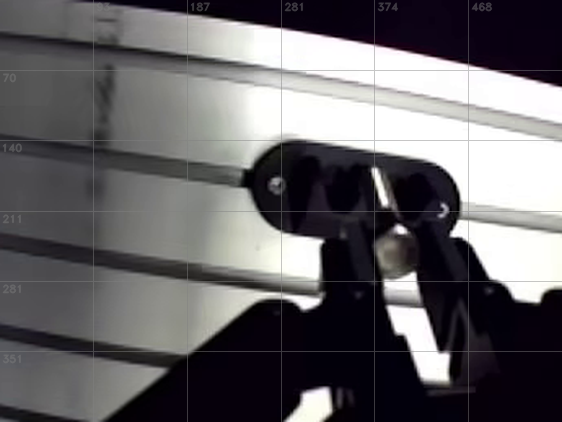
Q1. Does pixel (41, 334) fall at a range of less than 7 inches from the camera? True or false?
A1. false

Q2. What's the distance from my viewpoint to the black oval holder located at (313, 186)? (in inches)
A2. 11.1

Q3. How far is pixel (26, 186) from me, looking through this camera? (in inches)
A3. 11.5

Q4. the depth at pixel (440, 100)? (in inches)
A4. 12.1

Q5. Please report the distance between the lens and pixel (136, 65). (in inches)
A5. 11.4

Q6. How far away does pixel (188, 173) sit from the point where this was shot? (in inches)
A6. 11.9

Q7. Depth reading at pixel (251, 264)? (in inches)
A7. 12.1

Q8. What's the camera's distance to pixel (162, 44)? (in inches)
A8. 11.2

